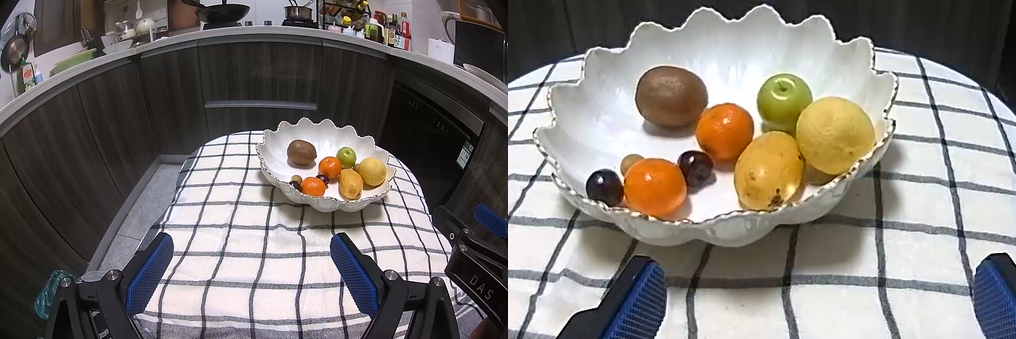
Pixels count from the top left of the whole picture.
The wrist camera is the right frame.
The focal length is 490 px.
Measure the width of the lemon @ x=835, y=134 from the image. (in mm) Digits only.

56

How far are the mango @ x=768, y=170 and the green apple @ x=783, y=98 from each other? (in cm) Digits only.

8.1

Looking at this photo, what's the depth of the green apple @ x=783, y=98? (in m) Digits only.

0.394

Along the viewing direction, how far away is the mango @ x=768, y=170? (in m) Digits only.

0.332

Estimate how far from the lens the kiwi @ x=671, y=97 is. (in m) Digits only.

0.397

